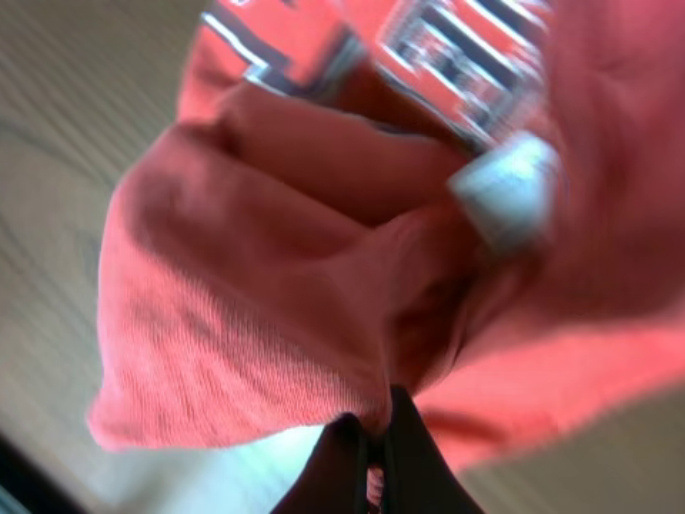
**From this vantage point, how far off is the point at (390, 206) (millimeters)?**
Roughly 169 mm.

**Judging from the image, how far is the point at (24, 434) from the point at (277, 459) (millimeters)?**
approx 184 mm

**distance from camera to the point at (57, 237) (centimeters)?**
Maybe 27.8 cm.

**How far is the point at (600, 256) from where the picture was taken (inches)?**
6.8 in.

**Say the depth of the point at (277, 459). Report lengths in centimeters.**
I'd estimate 26.5 cm.

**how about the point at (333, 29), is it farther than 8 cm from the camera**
yes

